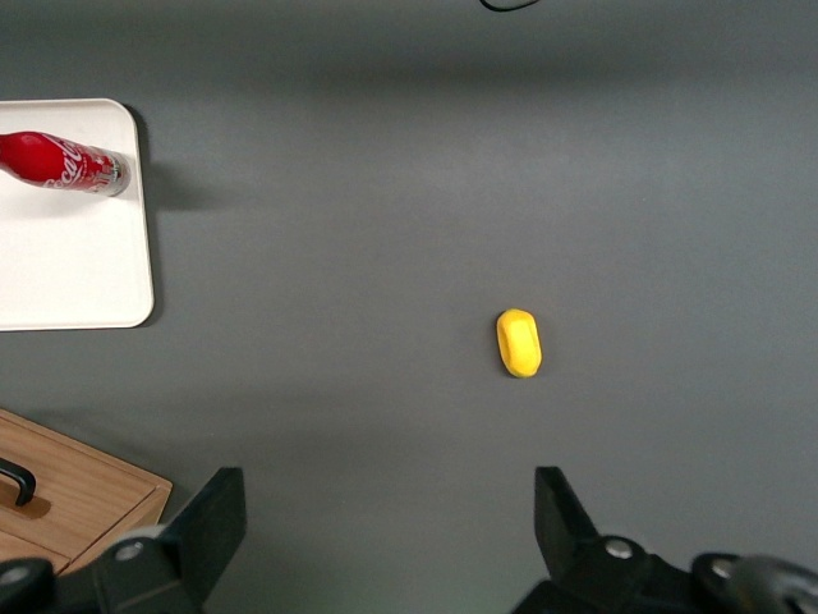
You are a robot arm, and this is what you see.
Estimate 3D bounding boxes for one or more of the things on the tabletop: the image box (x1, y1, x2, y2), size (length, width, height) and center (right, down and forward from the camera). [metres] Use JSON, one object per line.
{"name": "yellow object", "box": [497, 308, 542, 377], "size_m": [0.080, 0.045, 0.047], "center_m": [0.128, 0.041, 0.582]}

